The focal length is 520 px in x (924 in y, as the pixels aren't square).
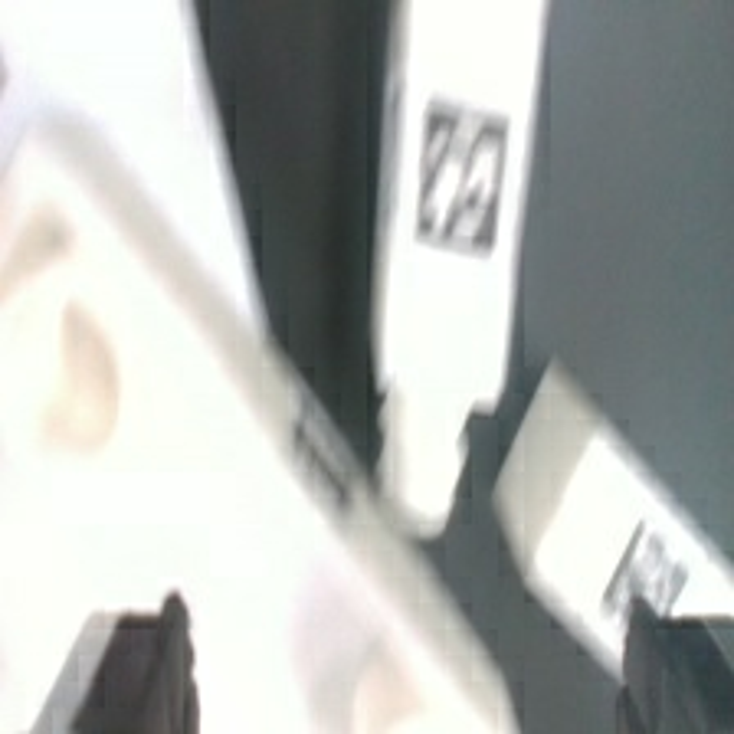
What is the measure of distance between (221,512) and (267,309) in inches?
1.52

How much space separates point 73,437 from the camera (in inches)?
6.08

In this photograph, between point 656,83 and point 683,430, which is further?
point 683,430

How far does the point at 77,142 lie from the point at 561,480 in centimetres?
15.0

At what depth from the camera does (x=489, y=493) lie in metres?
0.17

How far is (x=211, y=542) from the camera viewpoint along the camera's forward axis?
0.532ft

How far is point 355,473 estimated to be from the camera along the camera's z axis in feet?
0.54

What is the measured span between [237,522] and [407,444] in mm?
55

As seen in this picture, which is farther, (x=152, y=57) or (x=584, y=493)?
(x=584, y=493)

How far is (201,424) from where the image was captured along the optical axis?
0.507 feet

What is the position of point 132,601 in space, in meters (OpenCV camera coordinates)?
(-0.076, 0.043, 0.165)

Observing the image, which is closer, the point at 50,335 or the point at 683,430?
the point at 50,335

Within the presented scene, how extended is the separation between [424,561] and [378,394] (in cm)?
3.7

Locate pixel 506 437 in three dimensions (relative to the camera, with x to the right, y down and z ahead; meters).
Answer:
(0.044, 0.014, 0.169)

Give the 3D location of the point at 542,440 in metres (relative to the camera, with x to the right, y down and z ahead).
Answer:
(0.054, 0.014, 0.164)

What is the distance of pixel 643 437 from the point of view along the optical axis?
0.570 feet

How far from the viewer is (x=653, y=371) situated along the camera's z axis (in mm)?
170

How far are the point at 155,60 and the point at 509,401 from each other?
0.387 ft

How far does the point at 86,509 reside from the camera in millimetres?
159

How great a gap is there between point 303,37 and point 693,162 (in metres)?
0.12

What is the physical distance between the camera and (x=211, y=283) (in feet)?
0.50
